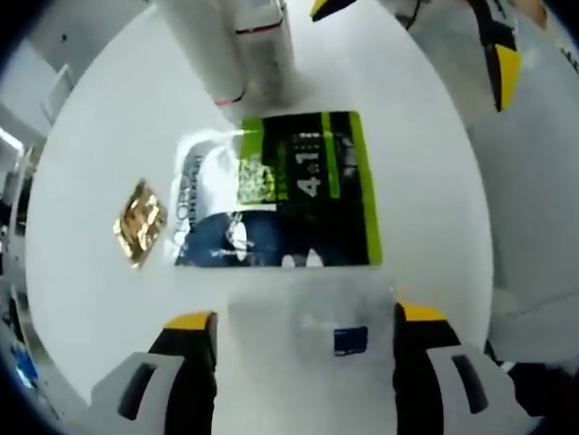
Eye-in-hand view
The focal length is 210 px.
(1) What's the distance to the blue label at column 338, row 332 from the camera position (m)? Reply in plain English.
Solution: About 0.121 meters from the camera.
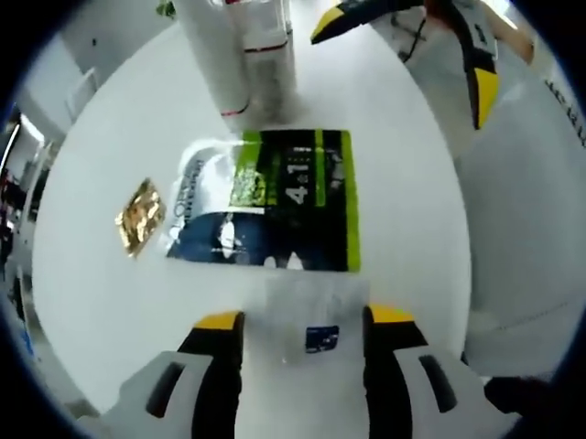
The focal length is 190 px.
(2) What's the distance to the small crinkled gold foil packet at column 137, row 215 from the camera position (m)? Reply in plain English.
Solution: About 0.147 meters from the camera.
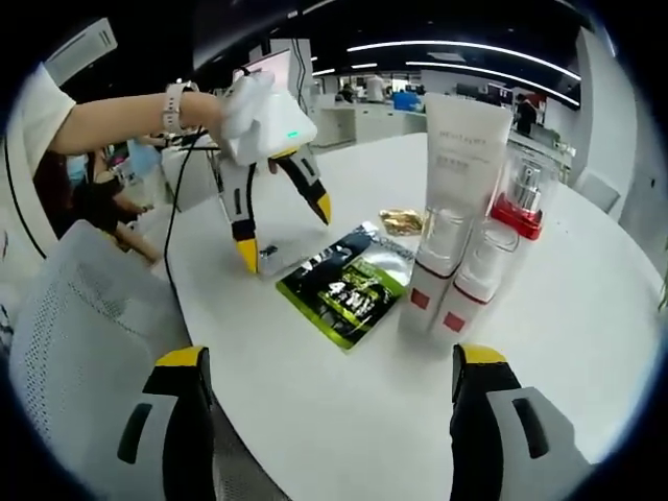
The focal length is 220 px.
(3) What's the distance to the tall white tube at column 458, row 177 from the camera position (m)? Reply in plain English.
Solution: About 0.123 meters from the camera.
